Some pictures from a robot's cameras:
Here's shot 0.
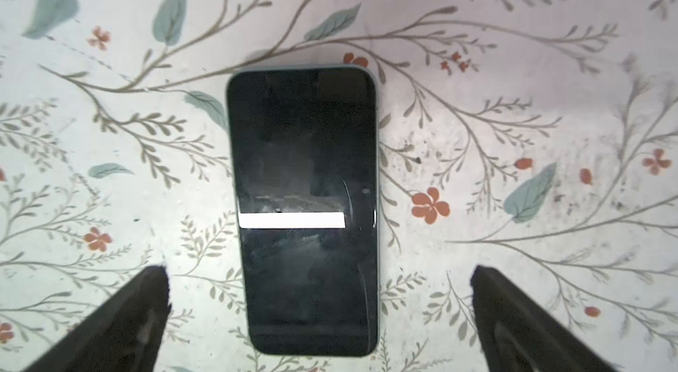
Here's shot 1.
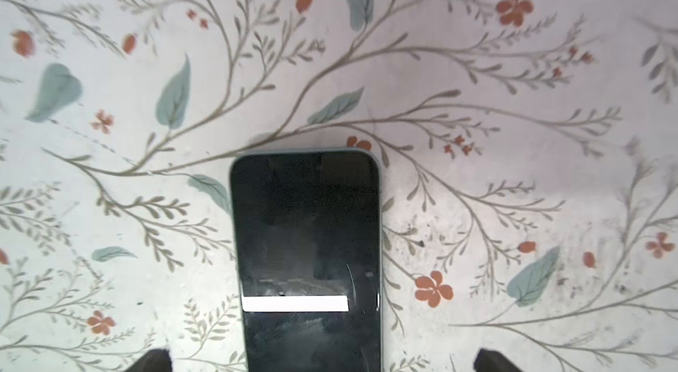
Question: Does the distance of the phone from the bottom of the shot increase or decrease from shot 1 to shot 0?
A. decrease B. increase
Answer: B

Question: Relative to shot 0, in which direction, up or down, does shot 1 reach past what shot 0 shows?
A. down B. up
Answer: B

